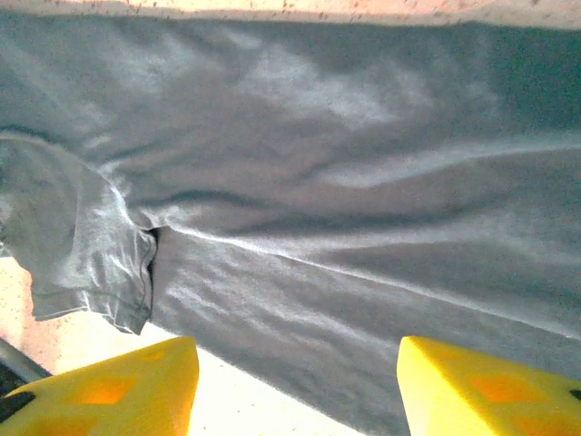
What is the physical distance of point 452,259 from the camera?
0.18 meters

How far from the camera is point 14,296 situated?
0.40 metres

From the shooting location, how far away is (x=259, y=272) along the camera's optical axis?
235 mm

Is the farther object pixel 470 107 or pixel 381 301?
pixel 381 301

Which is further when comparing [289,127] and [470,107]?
[289,127]

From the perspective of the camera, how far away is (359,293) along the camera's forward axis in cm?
20.6

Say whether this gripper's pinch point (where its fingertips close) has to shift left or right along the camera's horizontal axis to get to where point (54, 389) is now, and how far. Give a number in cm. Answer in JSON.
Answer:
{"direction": "left", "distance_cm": 4.5}

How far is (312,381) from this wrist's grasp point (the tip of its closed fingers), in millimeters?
160

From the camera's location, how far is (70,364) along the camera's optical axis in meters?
0.38

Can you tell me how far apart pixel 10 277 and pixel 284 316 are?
13.97 inches

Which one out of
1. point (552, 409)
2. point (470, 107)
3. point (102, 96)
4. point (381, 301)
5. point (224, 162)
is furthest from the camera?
point (102, 96)

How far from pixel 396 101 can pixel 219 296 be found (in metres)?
0.17

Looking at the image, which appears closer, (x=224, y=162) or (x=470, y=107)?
(x=470, y=107)

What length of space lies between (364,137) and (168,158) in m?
0.14

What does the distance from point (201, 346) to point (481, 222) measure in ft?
0.70

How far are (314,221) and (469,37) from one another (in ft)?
0.38

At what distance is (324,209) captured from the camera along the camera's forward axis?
204mm

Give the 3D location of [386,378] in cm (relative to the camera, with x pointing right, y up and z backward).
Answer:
(5.6, -9.3, -20.9)

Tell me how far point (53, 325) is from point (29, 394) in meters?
0.39

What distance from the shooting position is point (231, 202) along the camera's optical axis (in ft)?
0.76

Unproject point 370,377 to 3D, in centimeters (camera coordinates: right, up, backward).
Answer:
(4.8, -9.4, -21.4)

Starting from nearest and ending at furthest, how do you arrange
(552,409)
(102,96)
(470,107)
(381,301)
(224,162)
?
(552,409)
(470,107)
(381,301)
(224,162)
(102,96)

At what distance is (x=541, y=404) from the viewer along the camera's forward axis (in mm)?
59

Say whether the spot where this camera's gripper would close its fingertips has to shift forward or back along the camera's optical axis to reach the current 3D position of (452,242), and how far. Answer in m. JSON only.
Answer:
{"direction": "forward", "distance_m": 0.083}

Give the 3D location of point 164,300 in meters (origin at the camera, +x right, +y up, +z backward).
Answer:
(-0.102, -0.063, -0.285)

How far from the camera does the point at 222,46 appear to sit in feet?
0.69

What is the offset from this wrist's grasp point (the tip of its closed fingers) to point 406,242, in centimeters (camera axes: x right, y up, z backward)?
(5.9, 2.3, -9.4)
